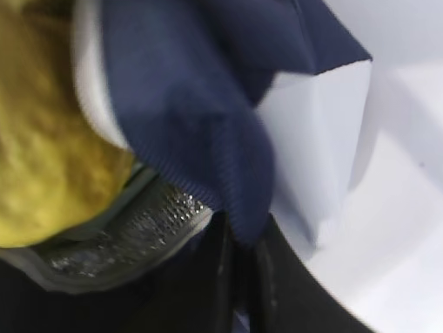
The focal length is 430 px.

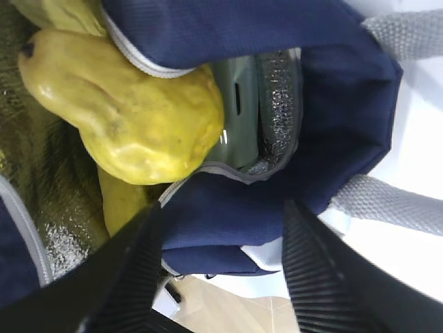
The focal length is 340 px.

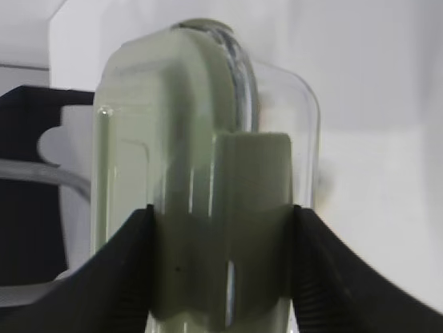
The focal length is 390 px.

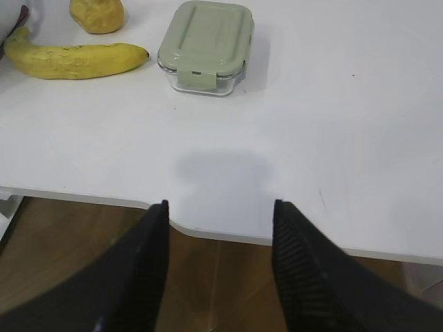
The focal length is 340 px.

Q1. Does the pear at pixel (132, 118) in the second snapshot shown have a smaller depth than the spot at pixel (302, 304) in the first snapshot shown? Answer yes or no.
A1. no

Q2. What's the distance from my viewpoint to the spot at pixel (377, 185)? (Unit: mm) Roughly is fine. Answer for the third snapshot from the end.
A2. 143 mm

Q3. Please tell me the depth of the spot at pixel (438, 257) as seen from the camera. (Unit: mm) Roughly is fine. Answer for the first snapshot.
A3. 208 mm

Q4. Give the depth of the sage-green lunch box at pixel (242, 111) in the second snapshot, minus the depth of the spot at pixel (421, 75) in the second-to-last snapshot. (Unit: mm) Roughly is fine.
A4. -42 mm

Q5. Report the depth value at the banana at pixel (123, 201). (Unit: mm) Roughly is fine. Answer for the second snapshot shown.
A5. 210 mm

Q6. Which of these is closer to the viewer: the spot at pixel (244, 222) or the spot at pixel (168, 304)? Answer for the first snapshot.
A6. the spot at pixel (168, 304)

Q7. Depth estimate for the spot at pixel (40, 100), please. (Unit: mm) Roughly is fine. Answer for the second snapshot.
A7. 125 mm

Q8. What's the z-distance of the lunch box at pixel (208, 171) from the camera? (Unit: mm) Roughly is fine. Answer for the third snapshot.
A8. 101 mm

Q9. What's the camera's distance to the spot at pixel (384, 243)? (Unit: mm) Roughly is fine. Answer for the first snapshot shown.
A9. 212 mm

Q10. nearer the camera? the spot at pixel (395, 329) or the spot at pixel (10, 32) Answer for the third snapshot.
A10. the spot at pixel (395, 329)

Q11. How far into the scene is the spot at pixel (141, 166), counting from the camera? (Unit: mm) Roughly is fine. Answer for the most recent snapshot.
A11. 368 mm

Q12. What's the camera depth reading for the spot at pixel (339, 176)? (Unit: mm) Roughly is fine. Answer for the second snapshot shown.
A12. 151 mm

